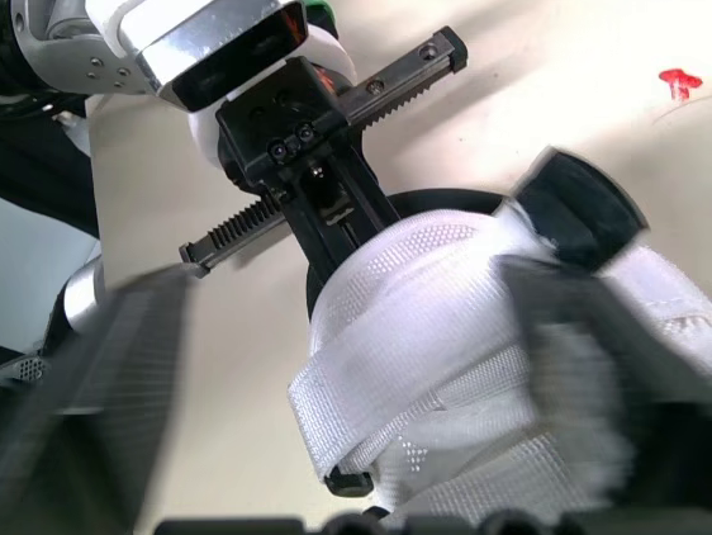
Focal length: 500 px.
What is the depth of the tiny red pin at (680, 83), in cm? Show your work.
Actual size ≈ 1.0 cm
Edges: (666, 70), (688, 91)
Size in the image = √((688 − 666)² + (91 − 70)²) = 30 px
Distance = focal length × actual size / size in the image = 500 × 1.0 / 30 = 16.7 cm
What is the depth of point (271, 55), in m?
0.125
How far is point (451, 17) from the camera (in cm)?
21.9
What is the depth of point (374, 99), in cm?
16.0
